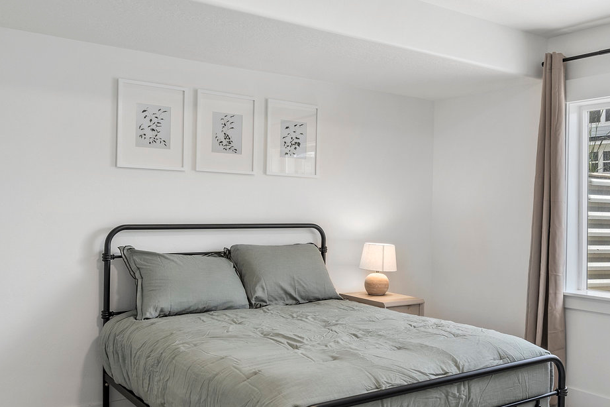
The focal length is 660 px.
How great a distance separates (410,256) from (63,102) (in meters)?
2.67

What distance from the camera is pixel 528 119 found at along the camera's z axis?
171 inches

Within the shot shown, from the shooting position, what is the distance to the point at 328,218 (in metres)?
4.75

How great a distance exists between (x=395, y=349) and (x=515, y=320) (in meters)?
1.97

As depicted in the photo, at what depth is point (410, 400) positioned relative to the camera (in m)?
2.38

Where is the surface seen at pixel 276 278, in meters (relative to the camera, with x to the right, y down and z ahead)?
(-0.15, 0.45, 4.04)

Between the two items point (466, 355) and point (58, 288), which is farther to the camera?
point (58, 288)

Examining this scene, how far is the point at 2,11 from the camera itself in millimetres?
3340

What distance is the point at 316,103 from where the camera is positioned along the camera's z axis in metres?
4.66

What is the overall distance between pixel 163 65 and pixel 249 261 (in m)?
1.28

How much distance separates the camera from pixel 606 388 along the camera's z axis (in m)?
3.79

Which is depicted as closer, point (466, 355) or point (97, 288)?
point (466, 355)

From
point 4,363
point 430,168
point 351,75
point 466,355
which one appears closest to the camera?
point 466,355

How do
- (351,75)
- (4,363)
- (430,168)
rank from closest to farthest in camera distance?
(4,363)
(351,75)
(430,168)

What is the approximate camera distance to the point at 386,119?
4983mm

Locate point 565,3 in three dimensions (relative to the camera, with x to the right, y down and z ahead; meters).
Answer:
(1.49, -1.14, 3.57)

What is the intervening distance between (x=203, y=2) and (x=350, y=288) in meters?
2.49

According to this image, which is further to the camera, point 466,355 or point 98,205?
point 98,205

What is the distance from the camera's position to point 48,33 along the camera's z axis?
373 centimetres

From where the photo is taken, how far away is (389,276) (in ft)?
16.4

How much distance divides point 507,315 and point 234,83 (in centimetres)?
243

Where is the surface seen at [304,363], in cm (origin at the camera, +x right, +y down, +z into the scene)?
(1, 61, 253)

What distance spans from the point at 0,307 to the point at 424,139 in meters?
3.12
